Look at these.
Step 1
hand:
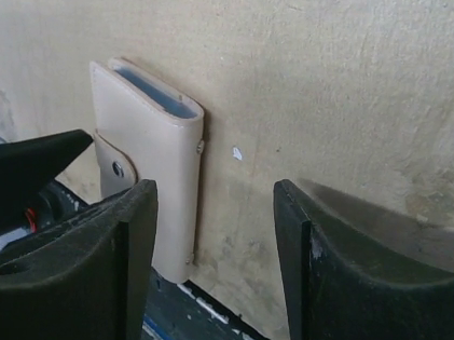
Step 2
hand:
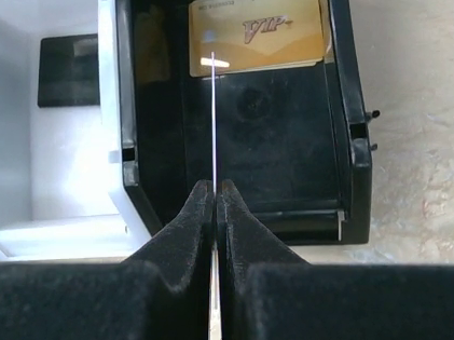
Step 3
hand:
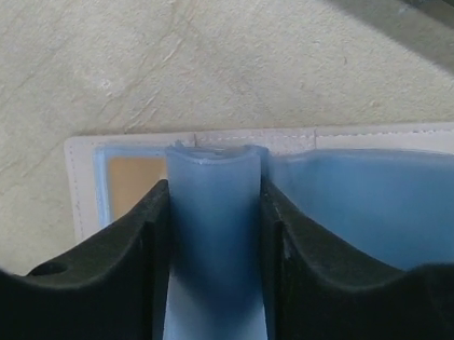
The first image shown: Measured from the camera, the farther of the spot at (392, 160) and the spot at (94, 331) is the spot at (392, 160).
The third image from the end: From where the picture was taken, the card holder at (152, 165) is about 20 centimeters away.
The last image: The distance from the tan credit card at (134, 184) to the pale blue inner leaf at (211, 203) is 5 centimeters.
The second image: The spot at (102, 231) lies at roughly 25 centimeters from the camera.
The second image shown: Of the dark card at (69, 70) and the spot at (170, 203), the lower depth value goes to the spot at (170, 203).
